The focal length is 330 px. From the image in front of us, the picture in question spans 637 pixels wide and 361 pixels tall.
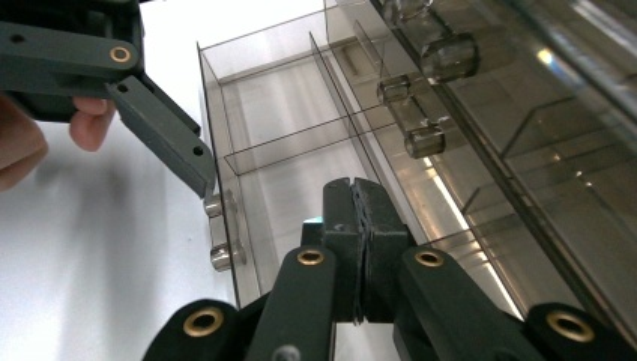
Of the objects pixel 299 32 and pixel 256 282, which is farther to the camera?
pixel 299 32

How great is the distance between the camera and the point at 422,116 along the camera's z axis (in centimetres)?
11.4

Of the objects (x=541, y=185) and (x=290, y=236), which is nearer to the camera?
(x=541, y=185)

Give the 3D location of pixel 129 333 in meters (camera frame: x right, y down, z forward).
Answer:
(-0.081, 0.066, 0.140)

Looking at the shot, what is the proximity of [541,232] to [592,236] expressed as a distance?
11 mm

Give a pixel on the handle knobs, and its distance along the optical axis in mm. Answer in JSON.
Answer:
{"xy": [221, 254], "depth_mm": 133}

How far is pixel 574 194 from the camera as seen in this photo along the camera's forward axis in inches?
2.62

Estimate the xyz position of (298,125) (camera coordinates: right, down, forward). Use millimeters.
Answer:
(-11, -31, 187)

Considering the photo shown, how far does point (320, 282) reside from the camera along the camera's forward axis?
0.061 metres

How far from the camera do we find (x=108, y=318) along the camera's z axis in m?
0.144

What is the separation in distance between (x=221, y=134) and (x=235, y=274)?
84mm

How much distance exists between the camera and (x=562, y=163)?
68 millimetres

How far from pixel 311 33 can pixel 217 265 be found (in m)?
0.146

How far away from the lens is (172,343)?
0.049 meters

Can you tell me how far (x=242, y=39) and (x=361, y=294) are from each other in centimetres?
16.3

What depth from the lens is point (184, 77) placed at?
0.713 feet

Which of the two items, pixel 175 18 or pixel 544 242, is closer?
pixel 544 242

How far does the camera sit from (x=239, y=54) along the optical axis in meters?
0.195
